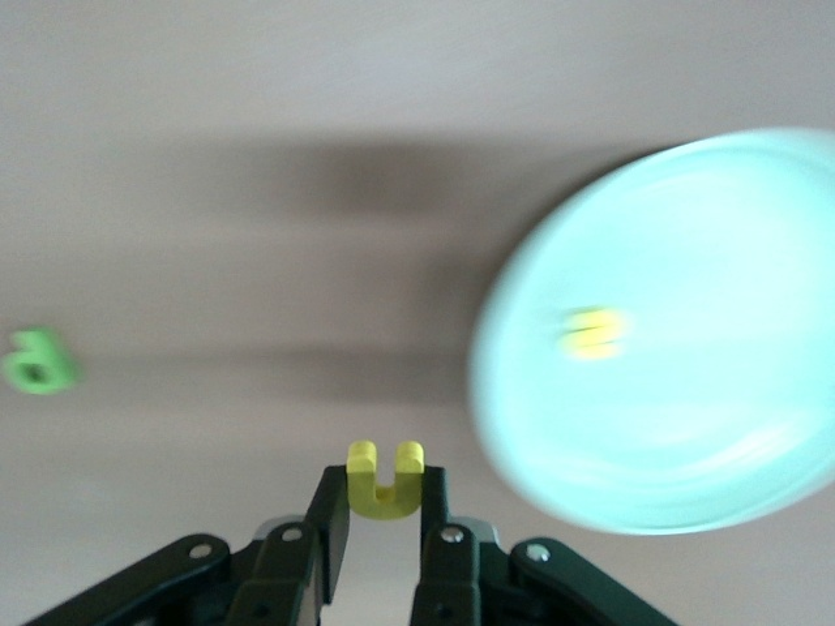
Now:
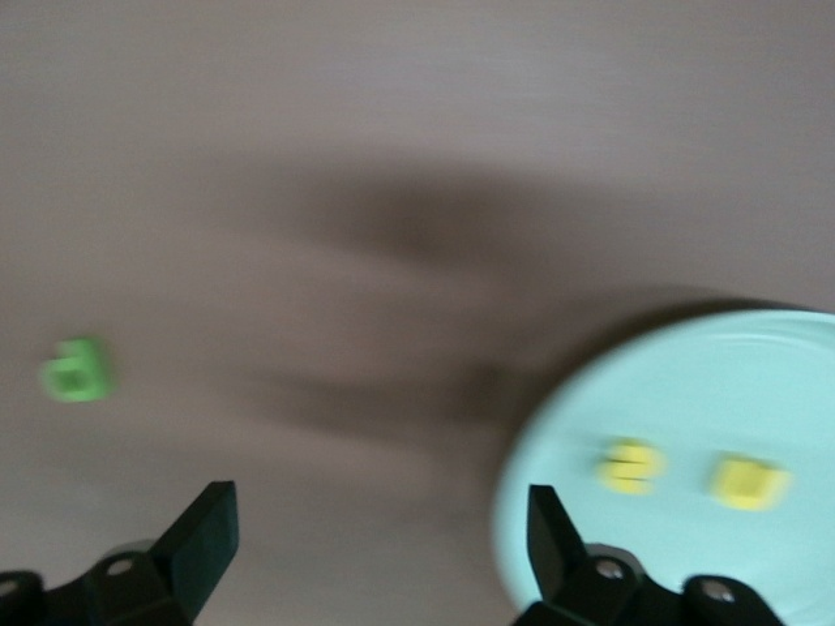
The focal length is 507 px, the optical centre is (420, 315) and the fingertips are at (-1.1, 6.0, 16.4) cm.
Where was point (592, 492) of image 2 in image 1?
[566, 367]
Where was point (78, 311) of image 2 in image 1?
[25, 300]
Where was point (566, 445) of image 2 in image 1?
[533, 326]
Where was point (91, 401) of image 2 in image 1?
[60, 393]
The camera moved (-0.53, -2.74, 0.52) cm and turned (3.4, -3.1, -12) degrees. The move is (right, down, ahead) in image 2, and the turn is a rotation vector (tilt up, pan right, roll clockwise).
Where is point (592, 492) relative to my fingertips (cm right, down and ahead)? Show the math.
Same point in image 1: (566, 367)
Lens distortion: small
Without the rotation = (566, 367) rotated by (-3.4, 3.1, 12) degrees = (580, 432)
Shift in y = 432 − 492 = -60 px
Pixels from centre = 432 − 315 = 117 px
Depth = (focal length × move down − pixels from centre × move ahead) / shift = (507 × (-2.74) − 117 × 0.52) / (-60) = (-1389.18 − 60.84) / (-60) = -1450.02 / (-60) = 24.2 cm
Right of the camera = (x − centre x) × depth / focal length = (592 − 420) × 24.2 / 507 = 8.2 cm
Down from the camera = (y − centre y) × depth / focal length = (492 − 315) × 24.2 / 507 = 8.4 cm
From the fingertips = (right, down, depth) − fingertips = (8.2, 8.4, 24.2) − (-1.1, 6.0, 16.4) = (9.3, 2.4, 7.8) cm
Between the fingers? no
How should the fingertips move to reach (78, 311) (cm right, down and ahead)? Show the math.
Same point in image 1: (25, 300)
Lens distortion: small
Without the rotation = (25, 300) rotated by (-3.4, 3.1, 12) degrees = (77, 254)
Shift in y = 254 − 311 = -57 px
Pixels from centre = 254 − 315 = -61 px
Depth = (focal length × move down − pixels from centre × move ahead) / shift = (507 × (-2.74) − (-61) × 0.52) / (-57) = (-1389.18 − (-31.72)) / (-57) = -1357.46 / (-57) = 23.8 cm
Right of the camera ≈ -16.2 cm
Down from the camera ≈ -0.2 cm
From the fingertips = (right, down, depth) − fingertips = (-16.2, -0.2, 23.8) − (-1.1, 6.0, 16.4) = (-15.1, -6.2, 7.4) cm
Between the fingers? no
